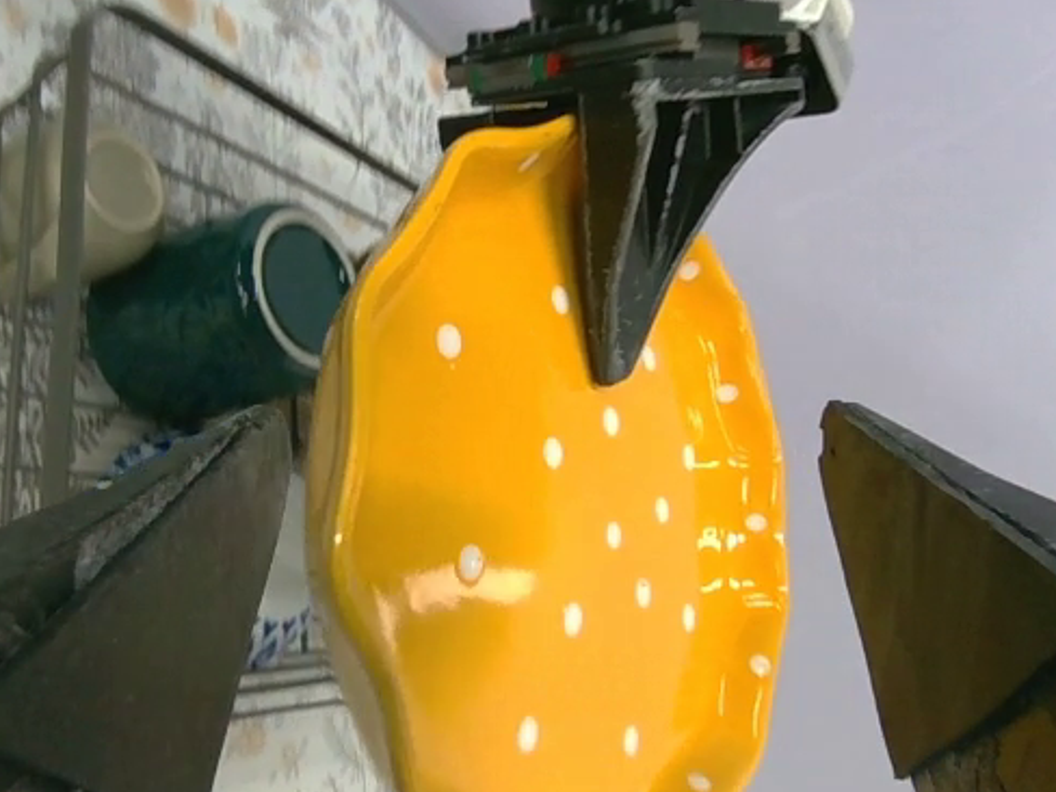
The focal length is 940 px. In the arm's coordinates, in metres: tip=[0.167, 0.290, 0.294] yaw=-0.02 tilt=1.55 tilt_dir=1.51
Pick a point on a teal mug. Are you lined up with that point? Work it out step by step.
Teal mug: pixel (215, 310)
Spot straight below the gripper: (313, 493)
Gap right in the image ~ 0.080 m, ignoring height (the point only appears left of the landing spot because of the viewpoint)
Gap up in the image ~ 0.151 m
Image right, in the arm's axes = (cos(yaw), sin(yaw)) = (cos(-0.02), sin(-0.02)) = (1.000, -0.020)
Image up, in the arm's axes = (-sin(yaw), cos(yaw)) = (0.020, 1.000)
Move = gap right * image right + gap up * image up = 0.080 * (1.000, -0.020) + 0.151 * (0.020, 1.000) = (0.083, 0.149) m
New position = tip + move = (0.167, 0.290) + (0.083, 0.149) = (0.250, 0.439) m
Distance to move = sqrt(0.083**2 + 0.149**2) = 0.171 m
Lined up (within 0.02 m)? 0.171 >= 0.02, so no
